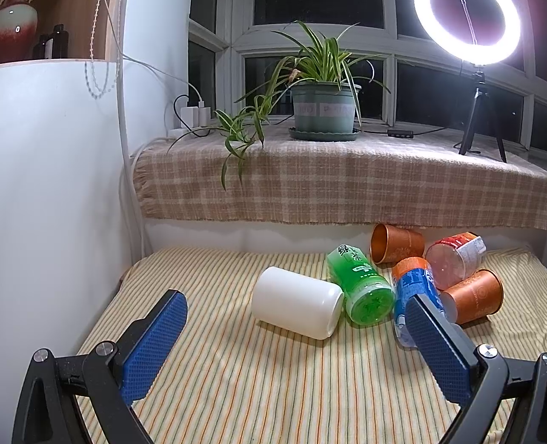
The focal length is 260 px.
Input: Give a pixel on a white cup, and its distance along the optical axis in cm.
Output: (296,303), 28.5 centimetres
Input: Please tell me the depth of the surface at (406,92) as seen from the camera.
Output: 97.3 centimetres
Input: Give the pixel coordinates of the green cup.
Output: (360,287)
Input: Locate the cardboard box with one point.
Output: cardboard box not found
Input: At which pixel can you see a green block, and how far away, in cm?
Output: green block not visible
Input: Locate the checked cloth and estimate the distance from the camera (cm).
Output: (343,180), 42.1 centimetres
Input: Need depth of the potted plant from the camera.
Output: 46.5 centimetres
